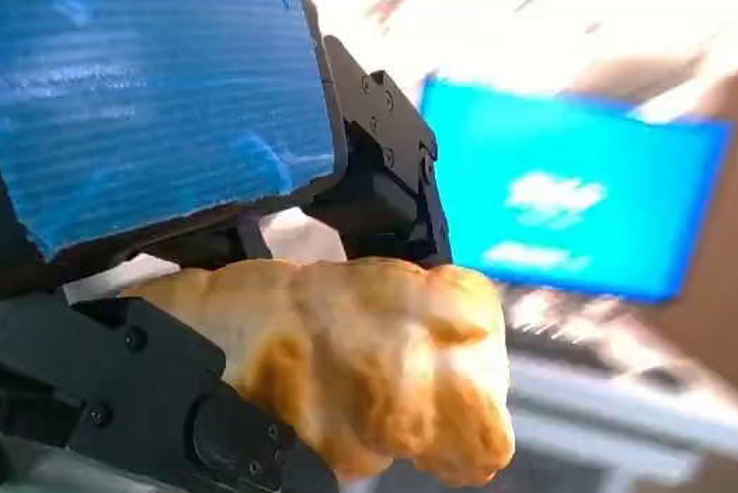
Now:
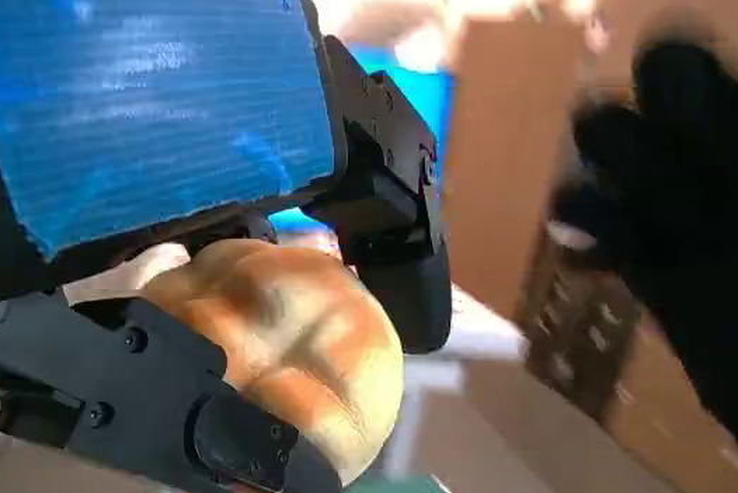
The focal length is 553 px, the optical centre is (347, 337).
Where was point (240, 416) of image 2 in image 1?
on the gripper
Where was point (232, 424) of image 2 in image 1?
on the gripper
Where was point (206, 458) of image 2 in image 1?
on the gripper
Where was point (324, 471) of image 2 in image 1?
on the gripper
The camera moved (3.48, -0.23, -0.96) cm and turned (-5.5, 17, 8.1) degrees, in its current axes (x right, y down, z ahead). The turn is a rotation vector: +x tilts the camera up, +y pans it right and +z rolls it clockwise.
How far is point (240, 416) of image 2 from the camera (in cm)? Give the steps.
Same point in image 1: it moves with the camera, so can't triangulate
Estimated depth ~ 10.5 cm
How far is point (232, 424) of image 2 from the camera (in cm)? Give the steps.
Same point in image 1: it moves with the camera, so can't triangulate
Estimated depth ~ 10.3 cm
